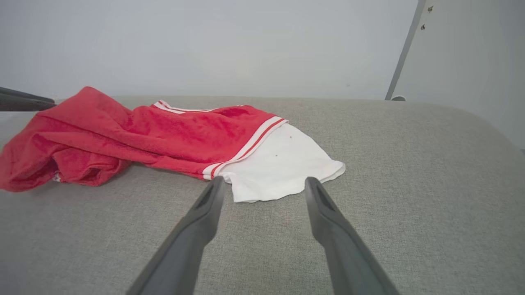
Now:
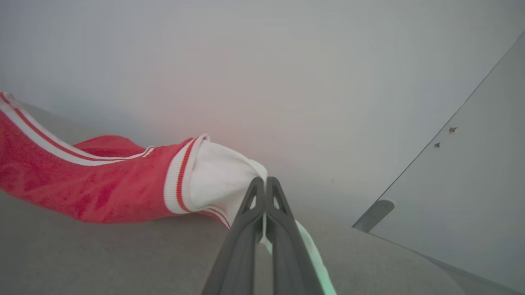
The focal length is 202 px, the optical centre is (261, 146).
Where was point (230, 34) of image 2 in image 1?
out of view
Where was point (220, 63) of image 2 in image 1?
[255, 13]
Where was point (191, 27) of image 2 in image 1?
out of view
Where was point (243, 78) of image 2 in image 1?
[275, 19]
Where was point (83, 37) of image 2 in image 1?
[142, 30]
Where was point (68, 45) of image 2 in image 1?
[129, 42]
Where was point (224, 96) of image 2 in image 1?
[261, 43]
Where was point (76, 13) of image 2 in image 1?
[136, 10]
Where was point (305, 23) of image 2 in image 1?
out of view
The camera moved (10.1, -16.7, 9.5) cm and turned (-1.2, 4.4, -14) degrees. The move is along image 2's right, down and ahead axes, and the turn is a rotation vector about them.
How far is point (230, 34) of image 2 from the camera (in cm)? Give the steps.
Same point in image 1: out of view, so can't triangulate
Estimated depth ≈ 32.0 cm
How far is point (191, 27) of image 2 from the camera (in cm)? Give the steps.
Same point in image 1: out of view, so can't triangulate
Estimated depth ≈ 33.0 cm
